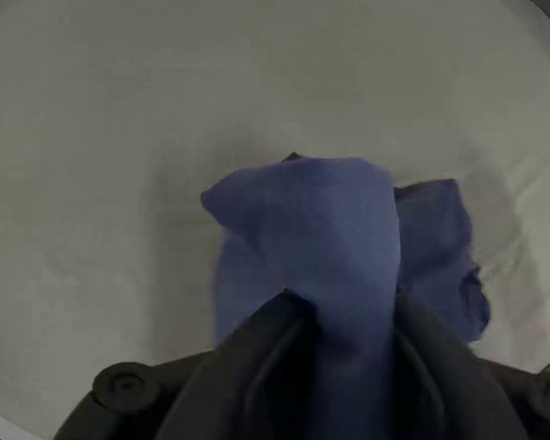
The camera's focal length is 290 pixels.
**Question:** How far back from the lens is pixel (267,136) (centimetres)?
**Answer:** 28.6 cm

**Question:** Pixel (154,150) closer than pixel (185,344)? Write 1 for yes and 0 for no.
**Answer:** 0

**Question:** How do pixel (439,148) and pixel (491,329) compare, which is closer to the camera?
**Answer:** pixel (491,329)

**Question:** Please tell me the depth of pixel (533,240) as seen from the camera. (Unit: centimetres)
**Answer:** 27.0 cm

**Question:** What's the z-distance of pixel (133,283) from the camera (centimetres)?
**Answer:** 23.5 cm

